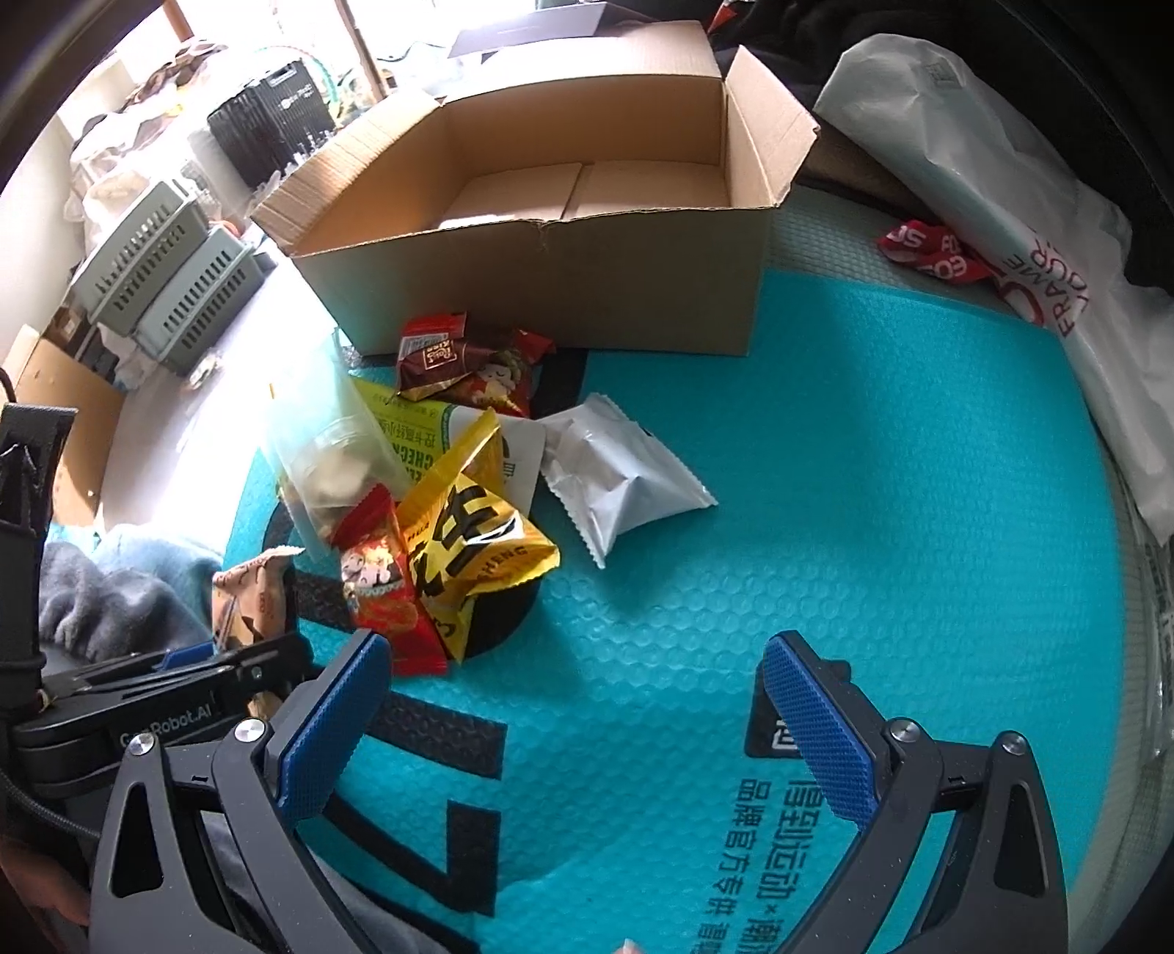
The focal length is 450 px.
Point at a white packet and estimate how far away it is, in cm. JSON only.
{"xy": [624, 470], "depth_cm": 15.7}
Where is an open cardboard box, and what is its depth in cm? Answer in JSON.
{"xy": [557, 287], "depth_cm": 18.1}
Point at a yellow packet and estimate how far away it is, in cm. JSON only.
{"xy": [478, 543], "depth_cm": 14.5}
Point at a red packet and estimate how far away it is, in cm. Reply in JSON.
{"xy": [382, 587], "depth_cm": 16.9}
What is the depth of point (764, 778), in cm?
13.4
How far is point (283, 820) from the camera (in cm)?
4.5
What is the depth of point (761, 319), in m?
0.214
